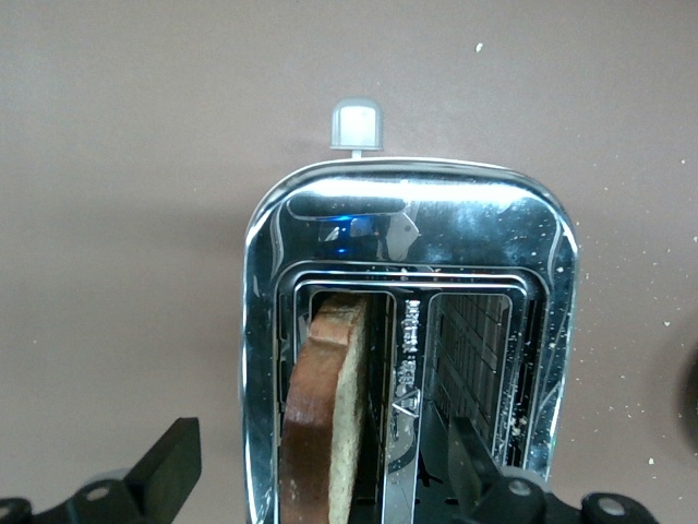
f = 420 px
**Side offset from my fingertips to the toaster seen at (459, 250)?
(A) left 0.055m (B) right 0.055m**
(B) right 0.055m

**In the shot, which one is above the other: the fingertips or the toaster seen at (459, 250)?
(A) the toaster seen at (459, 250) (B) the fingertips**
(A) the toaster seen at (459, 250)

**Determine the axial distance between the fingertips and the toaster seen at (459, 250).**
0.020m

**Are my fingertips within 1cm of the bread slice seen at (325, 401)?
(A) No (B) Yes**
(A) No

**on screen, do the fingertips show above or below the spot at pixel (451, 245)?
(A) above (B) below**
(B) below

